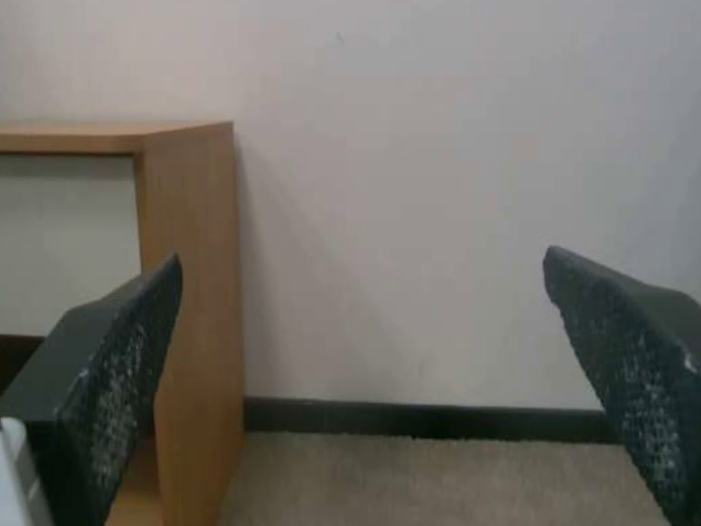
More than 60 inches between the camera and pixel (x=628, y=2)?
nope

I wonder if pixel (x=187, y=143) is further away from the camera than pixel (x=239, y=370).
nope

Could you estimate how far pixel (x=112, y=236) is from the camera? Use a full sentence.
The depth of pixel (x=112, y=236) is 17.0 inches.

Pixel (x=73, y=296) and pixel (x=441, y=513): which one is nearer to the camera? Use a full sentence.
Of pixel (x=73, y=296) and pixel (x=441, y=513), the shallower in depth is pixel (x=73, y=296).

